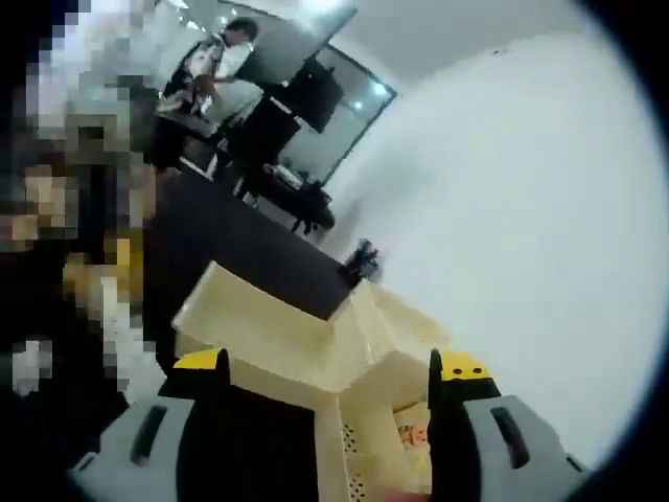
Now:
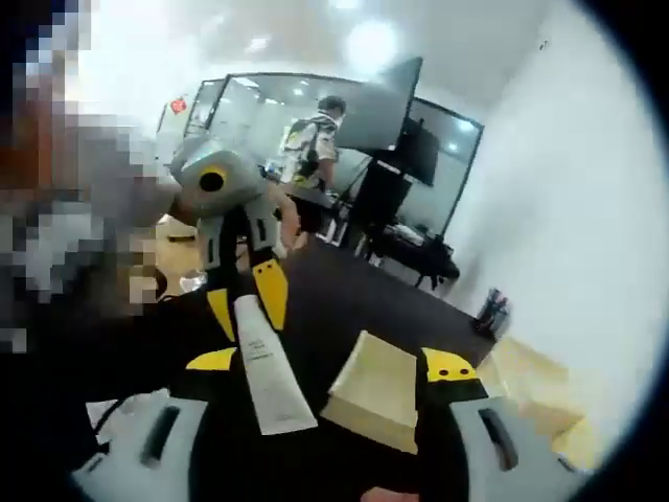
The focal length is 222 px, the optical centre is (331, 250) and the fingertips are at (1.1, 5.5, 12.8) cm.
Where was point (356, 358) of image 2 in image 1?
[203, 290]
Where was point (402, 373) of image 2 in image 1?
[258, 312]
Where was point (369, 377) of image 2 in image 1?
[223, 314]
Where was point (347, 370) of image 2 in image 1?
[193, 302]
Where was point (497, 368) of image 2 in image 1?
[355, 314]
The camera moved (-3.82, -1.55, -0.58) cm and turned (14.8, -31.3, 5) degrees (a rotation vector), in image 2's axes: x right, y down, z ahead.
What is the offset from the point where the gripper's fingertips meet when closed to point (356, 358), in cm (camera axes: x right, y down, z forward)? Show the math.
In image 1: (203, 290)
Lens distortion: too large to triangulate
Depth by eye ≈ 24.5 cm
Right of the camera ≈ 3.0 cm
Down from the camera ≈ 13.0 cm
From the fingertips = (right, down, depth) − fingertips = (3.0, 13.0, 24.5) − (1.1, 5.5, 12.8) = (1.9, 7.5, 11.7) cm
Would the fingertips close on that exact spot? no
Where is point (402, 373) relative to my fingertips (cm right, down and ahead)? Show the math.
In image 1: (258, 312)
Lens distortion: too large to triangulate
Depth by eye ≈ 27.5 cm
Right of the camera ≈ 10.3 cm
Down from the camera ≈ 17.9 cm
From the fingertips = (right, down, depth) − fingertips = (10.3, 17.9, 27.5) − (1.1, 5.5, 12.8) = (9.2, 12.4, 14.7) cm
Would the fingertips close on that exact spot? no
